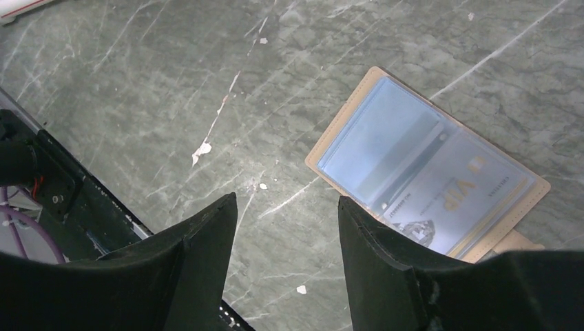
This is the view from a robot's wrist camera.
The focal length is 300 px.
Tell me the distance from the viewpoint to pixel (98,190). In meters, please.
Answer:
About 0.387 m
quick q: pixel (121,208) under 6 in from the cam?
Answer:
No
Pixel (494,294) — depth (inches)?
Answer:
About 1.4 in
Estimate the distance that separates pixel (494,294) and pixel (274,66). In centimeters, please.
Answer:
About 28.0 cm
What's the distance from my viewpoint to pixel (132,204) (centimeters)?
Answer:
About 36.7 cm
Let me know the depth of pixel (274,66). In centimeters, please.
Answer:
About 28.8 cm
